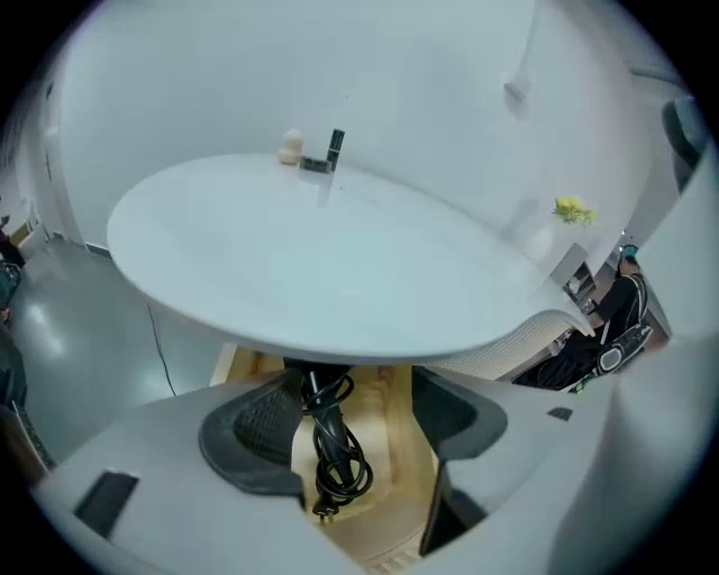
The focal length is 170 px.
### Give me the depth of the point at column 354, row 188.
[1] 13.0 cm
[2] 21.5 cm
2

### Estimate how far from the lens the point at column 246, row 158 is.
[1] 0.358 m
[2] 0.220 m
2

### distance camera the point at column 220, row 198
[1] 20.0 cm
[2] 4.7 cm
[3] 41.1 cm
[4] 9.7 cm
4

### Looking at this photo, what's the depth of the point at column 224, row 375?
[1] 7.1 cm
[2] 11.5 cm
2

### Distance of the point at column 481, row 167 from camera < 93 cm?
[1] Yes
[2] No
1

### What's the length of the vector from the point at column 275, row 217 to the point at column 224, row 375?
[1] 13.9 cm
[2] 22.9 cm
1

